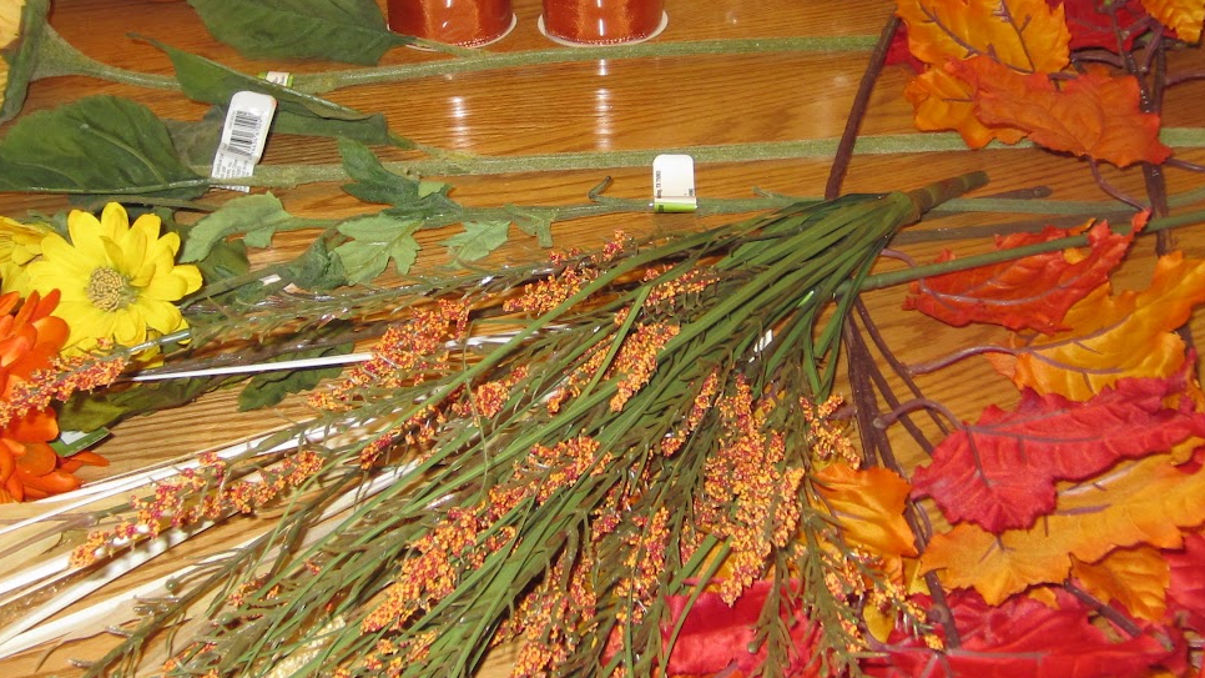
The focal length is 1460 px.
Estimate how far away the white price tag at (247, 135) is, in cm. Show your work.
Endpoints: (256, 92), (230, 187)
Physical size ≈ 5.5 cm
Size in the image = √((256 - 230)² + (187 - 92)²) = 98 px
Depth = focal length · physical size / size in the image = 1460 · 5.5 / 98 = 81.9 cm
